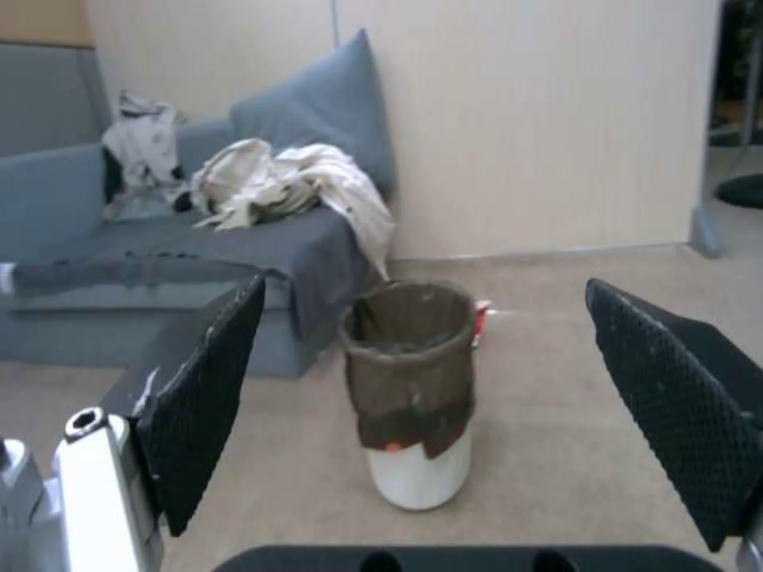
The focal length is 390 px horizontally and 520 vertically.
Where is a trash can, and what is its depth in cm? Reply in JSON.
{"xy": [406, 334], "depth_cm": 79.9}
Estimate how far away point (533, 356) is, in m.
0.992
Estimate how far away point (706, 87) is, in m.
1.275
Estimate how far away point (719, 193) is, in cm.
174.7
